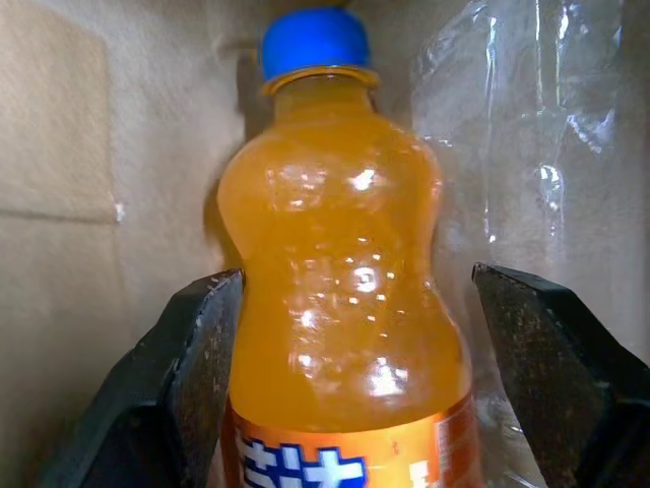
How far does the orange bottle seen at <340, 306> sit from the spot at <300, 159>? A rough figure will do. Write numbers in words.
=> three centimetres
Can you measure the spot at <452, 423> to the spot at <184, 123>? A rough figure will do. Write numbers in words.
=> ten centimetres
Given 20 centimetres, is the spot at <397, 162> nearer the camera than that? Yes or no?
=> yes
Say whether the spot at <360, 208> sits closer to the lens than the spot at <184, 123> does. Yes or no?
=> yes
